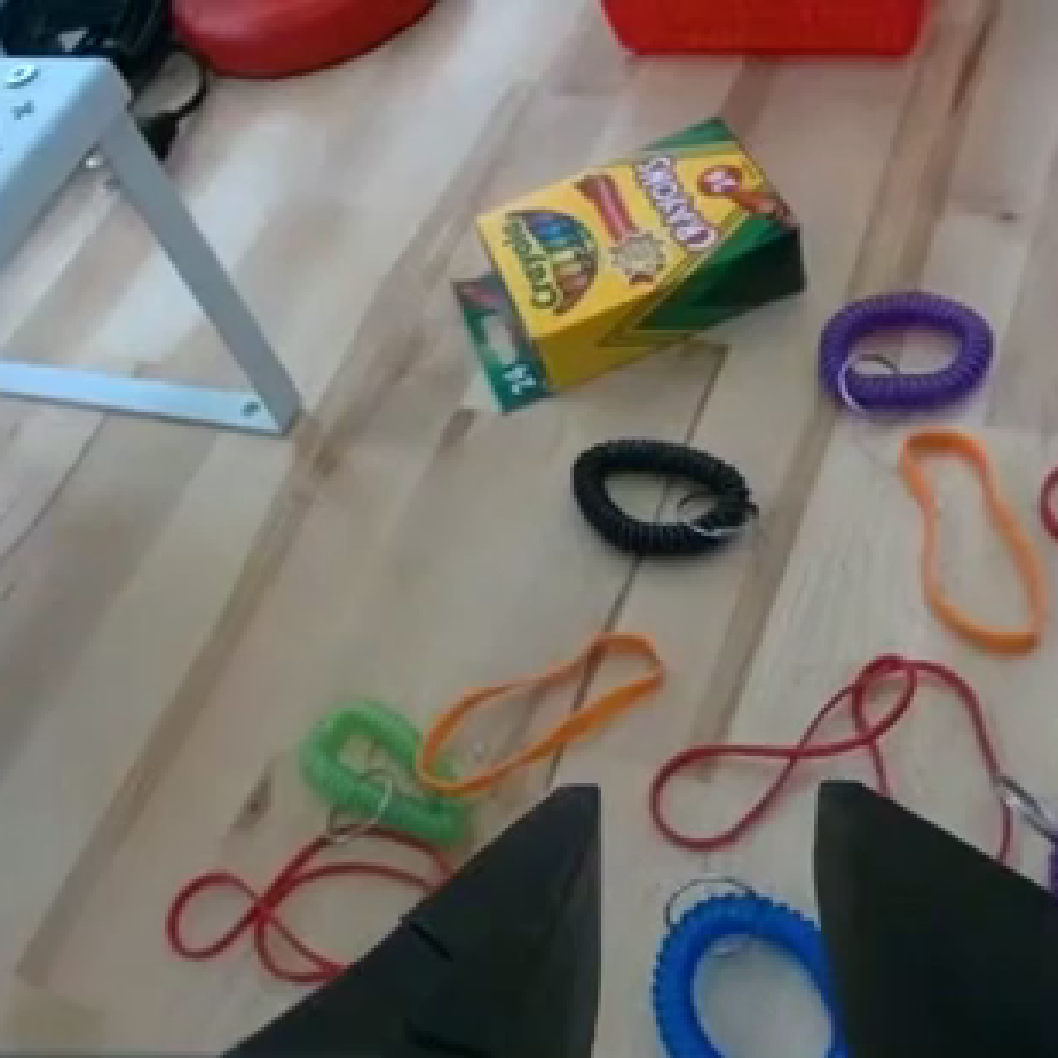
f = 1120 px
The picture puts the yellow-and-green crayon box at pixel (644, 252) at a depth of 37.3 centimetres.
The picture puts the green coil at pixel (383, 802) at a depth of 31.1 centimetres.
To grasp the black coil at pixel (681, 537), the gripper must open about 5.5 centimetres.
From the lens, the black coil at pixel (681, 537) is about 33.7 centimetres away.
